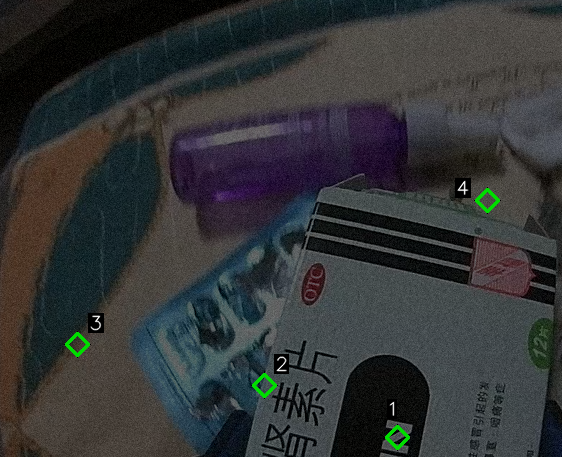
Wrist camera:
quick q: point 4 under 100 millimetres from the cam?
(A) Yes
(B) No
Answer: B
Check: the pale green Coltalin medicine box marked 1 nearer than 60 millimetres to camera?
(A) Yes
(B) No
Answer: B
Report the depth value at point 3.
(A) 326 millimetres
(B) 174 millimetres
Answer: B
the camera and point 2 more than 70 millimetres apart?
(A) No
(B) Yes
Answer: B
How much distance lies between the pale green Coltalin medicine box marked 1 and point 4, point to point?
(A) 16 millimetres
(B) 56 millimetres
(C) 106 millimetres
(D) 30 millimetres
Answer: C
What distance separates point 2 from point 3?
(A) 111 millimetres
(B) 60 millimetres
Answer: A
